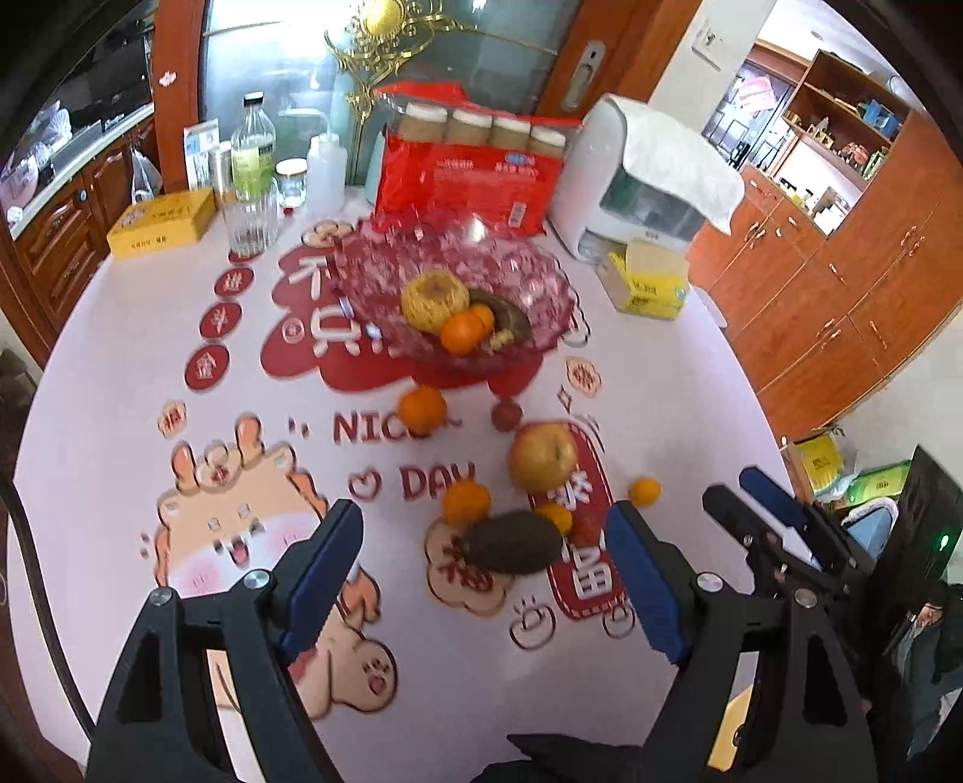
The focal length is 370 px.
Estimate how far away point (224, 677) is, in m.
0.181
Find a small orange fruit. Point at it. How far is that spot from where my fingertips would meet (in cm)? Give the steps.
Where the fingertips would meet: pixel (478, 505), depth: about 13.1 cm
Small orange fruit: pixel (466, 504), depth: about 29.0 cm
Ahead = object depth - fingertip depth = 29.0 - 13.1 = 15.9 cm
Right of the fingertips: about -1.0 cm
Down from the fingertips: about 4.2 cm
Straight-line distance = sqrt(ahead^2 + right^2 + down^2) = sqrt(15.9^2 + (-1.0)^2 + 4.2^2) = 16.5 cm
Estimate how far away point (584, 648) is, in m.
0.277
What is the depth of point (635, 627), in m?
0.297
